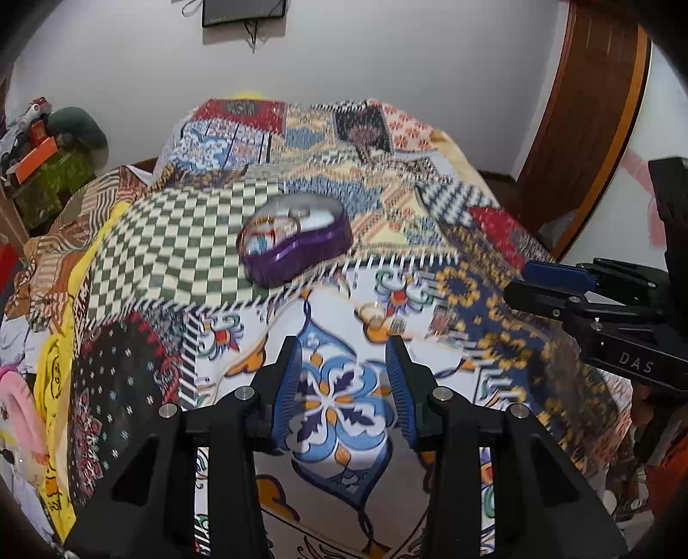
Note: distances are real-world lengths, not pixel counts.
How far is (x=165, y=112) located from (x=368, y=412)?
159.5cm

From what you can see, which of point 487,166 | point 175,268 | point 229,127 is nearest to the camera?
point 175,268

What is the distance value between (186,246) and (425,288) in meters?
0.24

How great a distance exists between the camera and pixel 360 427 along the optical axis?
11.7cm

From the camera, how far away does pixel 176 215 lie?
0.26 m

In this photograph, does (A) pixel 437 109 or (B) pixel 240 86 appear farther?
(A) pixel 437 109

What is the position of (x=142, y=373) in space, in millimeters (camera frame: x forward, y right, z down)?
(143, -149, 70)

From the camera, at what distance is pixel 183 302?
0.648 ft

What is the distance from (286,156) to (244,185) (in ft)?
0.82

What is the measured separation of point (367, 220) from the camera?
25.7cm

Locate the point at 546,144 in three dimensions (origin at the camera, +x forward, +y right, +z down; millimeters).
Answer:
(1352, 1503, -988)

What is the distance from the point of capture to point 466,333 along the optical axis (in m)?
0.17

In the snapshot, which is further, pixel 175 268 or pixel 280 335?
pixel 175 268

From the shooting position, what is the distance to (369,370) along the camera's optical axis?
0.489ft

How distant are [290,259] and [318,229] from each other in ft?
0.11

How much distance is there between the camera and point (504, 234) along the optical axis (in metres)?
0.33

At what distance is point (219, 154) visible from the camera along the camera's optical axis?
44.6cm

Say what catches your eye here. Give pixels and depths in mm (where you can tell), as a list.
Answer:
- yellow cloth (52, 379)
- purple heart-shaped box (297, 245): 206 mm
- patchwork bedspread (181, 241): 241 mm
